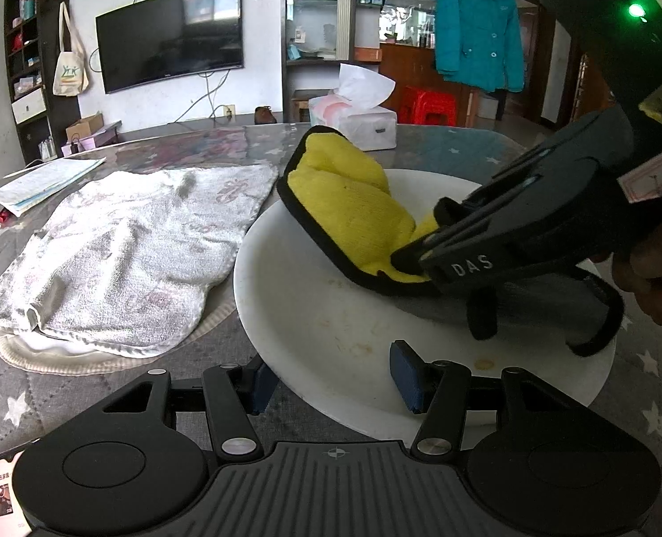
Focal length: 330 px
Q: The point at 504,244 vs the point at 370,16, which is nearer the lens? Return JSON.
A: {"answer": "point at 504,244"}
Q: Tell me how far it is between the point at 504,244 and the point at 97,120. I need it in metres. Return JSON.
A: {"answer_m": 2.656}
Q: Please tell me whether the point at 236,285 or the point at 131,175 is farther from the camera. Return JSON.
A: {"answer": "point at 131,175"}
